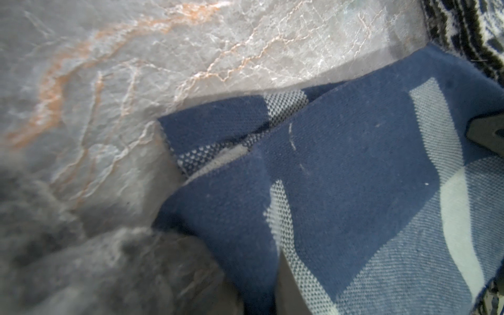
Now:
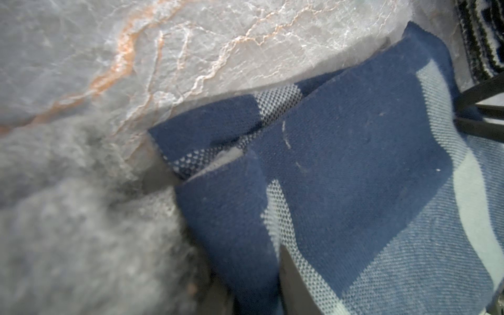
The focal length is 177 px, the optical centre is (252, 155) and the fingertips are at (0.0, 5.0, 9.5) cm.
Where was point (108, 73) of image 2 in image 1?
[25, 127]
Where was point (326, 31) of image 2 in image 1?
[298, 62]
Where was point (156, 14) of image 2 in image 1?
[93, 51]
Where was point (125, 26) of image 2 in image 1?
[51, 68]
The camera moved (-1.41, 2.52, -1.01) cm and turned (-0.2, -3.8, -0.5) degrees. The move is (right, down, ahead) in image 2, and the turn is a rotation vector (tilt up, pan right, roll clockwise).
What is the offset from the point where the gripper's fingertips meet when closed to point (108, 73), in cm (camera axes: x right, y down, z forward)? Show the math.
In image 1: (25, 127)
Lens distortion: small
Corrected for the turn = (25, 127) rotated by (0.2, 3.8, 0.5) degrees = (54, 127)
Shift in x = 54 − 108 = -54 px
Pixels from centre = 54 − 252 = -198 px
Depth = (focal length × move right − pixels from centre × move ahead) / shift = (177 × (-1.41) − (-198) × (-1.01)) / (-54) = (-249.57 − 199.98) / (-54) = -449.55 / (-54) = 8.3 cm
Right of the camera ≈ -6.8 cm
Down from the camera ≈ -3.6 cm
From the fingertips = (right, down, depth) − fingertips = (-6.8, -3.6, 8.3) − (0.0, 5.0, 9.5) = (-6.8, -8.6, -1.2) cm
Between the fingers? no
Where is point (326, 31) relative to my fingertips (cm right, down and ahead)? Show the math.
In image 1: (298, 62)
Lens distortion: small, but non-square pixels can throw off triangulation
Depth ≈ 13.3 cm
Right of the camera ≈ 5.5 cm
Down from the camera ≈ -8.7 cm
From the fingertips = (right, down, depth) − fingertips = (5.5, -8.7, 13.3) − (0.0, 5.0, 9.5) = (5.5, -13.7, 3.8) cm
Between the fingers? no
